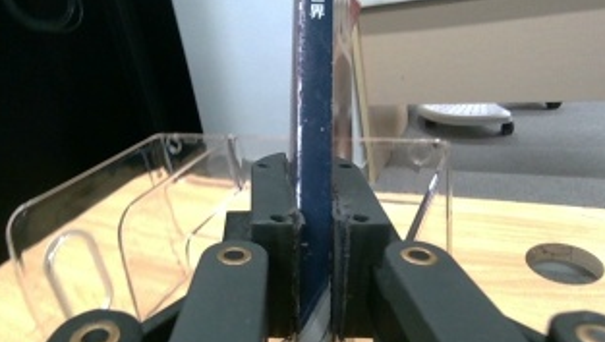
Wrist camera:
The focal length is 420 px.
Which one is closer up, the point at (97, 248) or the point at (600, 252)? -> point at (97, 248)
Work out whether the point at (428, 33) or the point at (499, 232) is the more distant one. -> point at (428, 33)
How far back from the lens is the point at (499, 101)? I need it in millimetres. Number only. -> 1420
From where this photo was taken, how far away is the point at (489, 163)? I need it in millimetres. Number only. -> 1714
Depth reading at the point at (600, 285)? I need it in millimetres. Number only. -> 326
